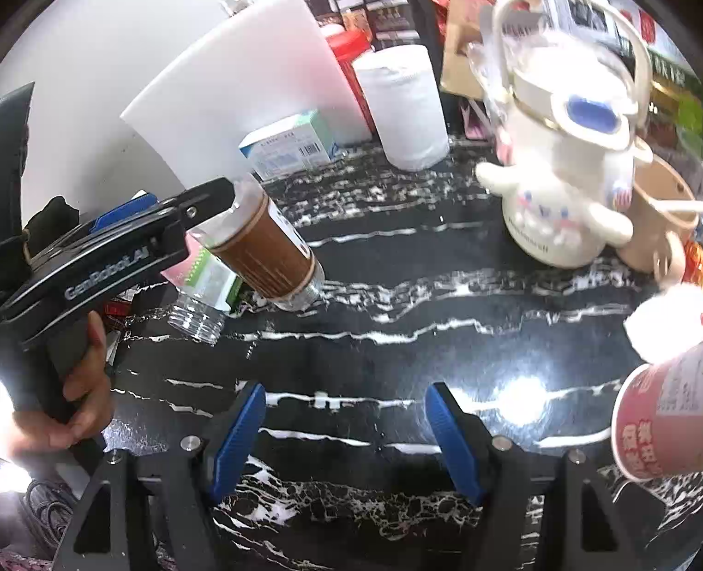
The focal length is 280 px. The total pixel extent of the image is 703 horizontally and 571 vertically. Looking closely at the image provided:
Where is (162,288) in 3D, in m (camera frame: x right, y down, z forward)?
(-0.302, -0.002, 0.382)

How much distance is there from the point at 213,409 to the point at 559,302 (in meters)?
0.321

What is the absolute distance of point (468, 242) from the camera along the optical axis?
230 mm

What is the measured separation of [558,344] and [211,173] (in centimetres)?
53.7

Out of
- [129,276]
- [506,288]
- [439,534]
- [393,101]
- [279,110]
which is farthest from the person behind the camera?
[279,110]

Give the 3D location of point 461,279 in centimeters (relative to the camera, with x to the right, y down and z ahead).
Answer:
(8.8, -0.6, 21.6)

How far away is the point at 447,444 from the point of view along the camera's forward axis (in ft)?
0.267

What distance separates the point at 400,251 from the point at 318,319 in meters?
0.095

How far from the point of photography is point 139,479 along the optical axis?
0.051 meters

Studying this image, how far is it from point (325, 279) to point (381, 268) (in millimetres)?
54

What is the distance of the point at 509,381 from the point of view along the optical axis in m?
0.164

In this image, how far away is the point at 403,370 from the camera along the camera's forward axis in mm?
196

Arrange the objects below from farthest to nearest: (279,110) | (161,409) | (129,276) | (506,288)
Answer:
1. (279,110)
2. (161,409)
3. (506,288)
4. (129,276)

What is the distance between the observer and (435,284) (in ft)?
0.727

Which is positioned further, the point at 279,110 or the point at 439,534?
the point at 279,110

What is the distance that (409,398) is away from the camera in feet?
0.602

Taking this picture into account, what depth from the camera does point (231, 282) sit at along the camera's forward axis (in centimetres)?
27.0

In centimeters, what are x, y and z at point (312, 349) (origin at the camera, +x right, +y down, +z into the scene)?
(-3.2, 5.4, 23.1)

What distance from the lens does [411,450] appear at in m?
0.164

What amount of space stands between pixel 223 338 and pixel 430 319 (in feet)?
0.685

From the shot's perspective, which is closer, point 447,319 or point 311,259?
point 447,319

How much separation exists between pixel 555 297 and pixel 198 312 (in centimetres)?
31.5

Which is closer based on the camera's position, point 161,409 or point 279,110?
point 161,409
